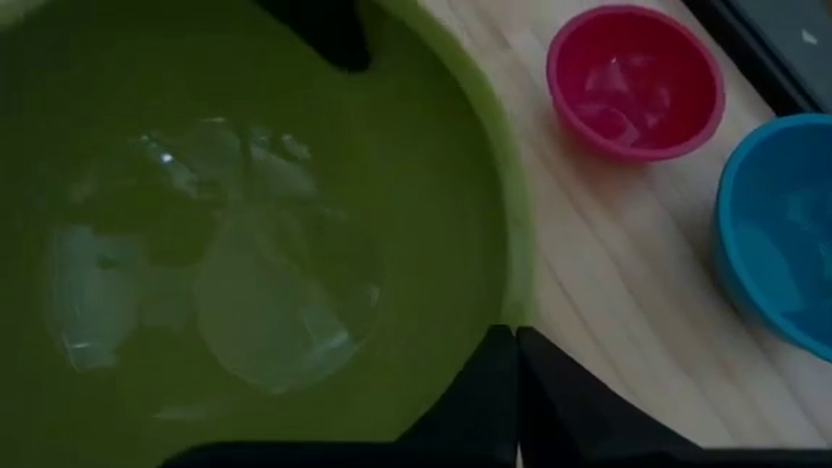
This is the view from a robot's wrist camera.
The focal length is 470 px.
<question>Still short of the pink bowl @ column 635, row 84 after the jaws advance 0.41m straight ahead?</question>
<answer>No</answer>
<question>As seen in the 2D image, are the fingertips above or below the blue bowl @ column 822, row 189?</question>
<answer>Below</answer>
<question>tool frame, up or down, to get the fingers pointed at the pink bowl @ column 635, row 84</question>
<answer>Up</answer>
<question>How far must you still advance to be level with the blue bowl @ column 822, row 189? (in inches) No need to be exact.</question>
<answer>Around 8in</answer>
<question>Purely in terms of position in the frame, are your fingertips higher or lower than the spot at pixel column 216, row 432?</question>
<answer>Higher</answer>
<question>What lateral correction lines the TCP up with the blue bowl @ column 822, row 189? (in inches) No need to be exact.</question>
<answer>Right by 9in</answer>
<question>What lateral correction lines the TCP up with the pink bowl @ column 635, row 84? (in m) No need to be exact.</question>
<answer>Right by 0.11m</answer>
